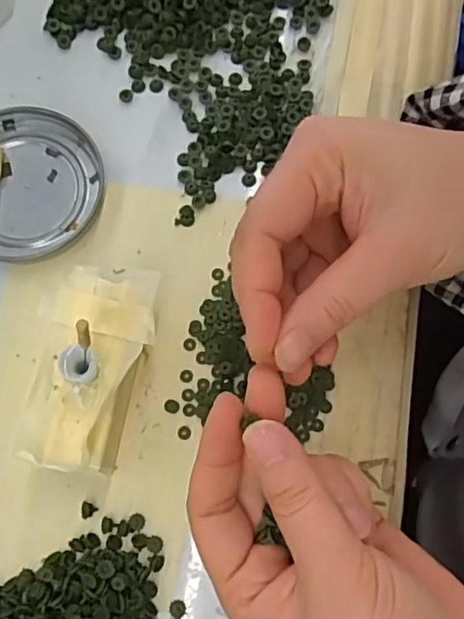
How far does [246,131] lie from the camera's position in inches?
11.92

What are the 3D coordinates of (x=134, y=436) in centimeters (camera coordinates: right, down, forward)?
(-4.5, 5.9, 26.0)

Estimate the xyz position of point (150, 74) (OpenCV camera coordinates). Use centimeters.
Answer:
(-4.4, -11.9, 31.3)

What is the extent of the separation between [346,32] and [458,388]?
0.24 meters

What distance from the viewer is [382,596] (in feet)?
0.58

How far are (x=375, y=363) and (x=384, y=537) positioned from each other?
0.268ft

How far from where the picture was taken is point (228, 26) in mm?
323

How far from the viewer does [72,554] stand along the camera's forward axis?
0.24 metres

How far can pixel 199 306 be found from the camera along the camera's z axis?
27.9 cm

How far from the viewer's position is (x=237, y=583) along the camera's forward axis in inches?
7.87

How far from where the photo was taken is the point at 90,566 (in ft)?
0.77

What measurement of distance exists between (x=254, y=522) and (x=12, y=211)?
0.19m

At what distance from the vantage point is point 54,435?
227mm

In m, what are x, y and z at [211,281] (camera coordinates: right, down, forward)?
(-0.011, -0.012, 0.283)

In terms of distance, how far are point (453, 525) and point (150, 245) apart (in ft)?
0.76

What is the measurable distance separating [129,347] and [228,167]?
112 mm

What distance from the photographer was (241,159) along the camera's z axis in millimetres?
300
